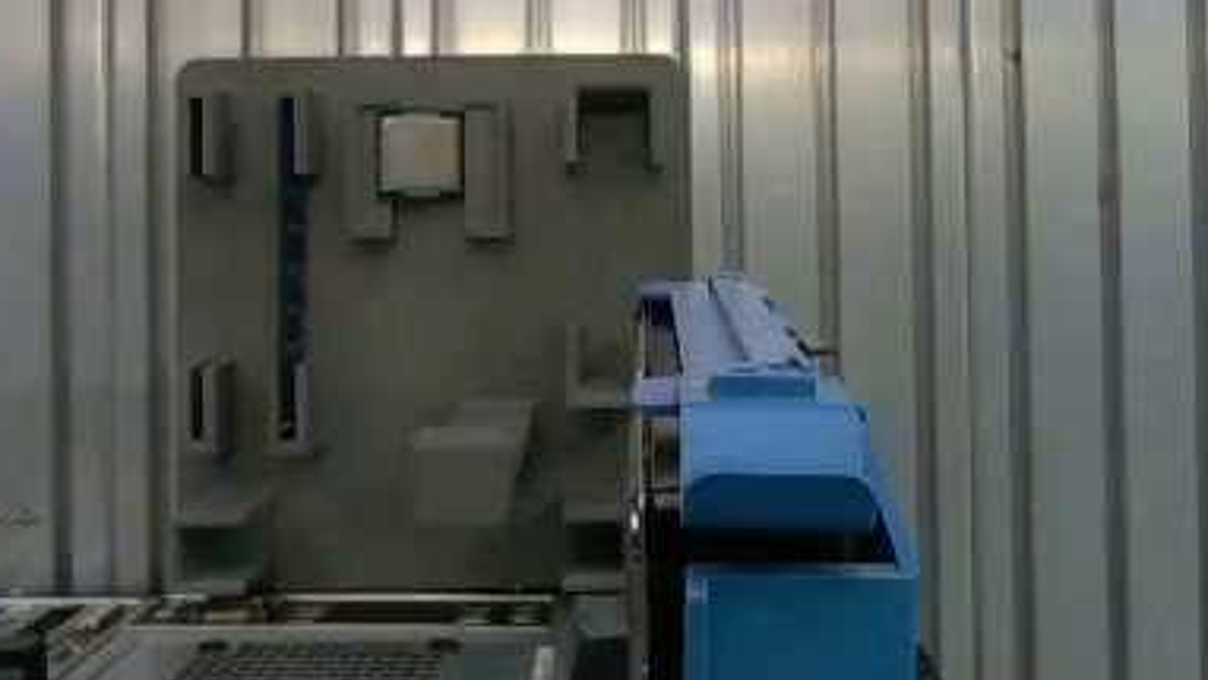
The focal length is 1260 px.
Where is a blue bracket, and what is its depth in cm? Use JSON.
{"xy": [804, 640], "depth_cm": 10.9}
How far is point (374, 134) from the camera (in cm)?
50.6
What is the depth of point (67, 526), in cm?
51.8
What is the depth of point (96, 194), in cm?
52.0
